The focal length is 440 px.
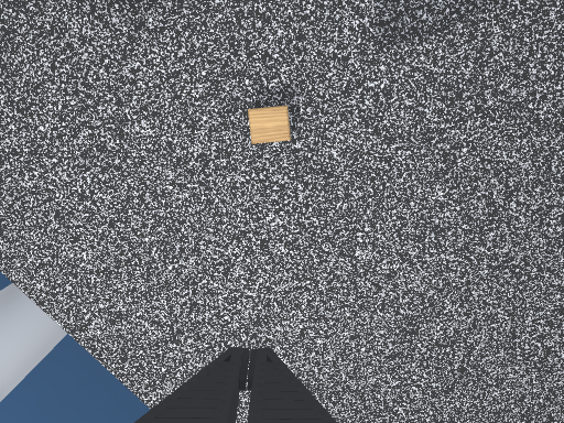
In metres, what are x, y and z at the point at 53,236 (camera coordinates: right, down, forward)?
(-0.189, 0.020, 0.363)

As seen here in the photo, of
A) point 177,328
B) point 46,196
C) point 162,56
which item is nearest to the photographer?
point 162,56

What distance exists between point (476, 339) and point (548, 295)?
68mm

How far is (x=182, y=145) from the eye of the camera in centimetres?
34.3

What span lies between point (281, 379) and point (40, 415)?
2.026 feet

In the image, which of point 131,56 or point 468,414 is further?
point 468,414

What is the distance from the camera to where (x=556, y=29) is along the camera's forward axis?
0.316m

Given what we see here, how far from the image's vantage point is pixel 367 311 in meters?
0.372

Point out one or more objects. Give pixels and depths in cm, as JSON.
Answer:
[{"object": "block", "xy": [269, 125], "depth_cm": 30.8}]

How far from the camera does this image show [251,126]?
1.011ft

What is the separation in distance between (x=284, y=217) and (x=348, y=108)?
0.098 metres

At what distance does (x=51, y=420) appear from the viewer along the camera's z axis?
23.79 inches

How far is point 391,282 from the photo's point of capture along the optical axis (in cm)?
36.5

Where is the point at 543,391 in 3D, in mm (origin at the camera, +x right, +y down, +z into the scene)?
(229, 158, 386)

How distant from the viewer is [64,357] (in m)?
0.695

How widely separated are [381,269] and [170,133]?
20.1 centimetres

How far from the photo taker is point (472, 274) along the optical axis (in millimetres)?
362

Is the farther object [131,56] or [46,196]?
[46,196]
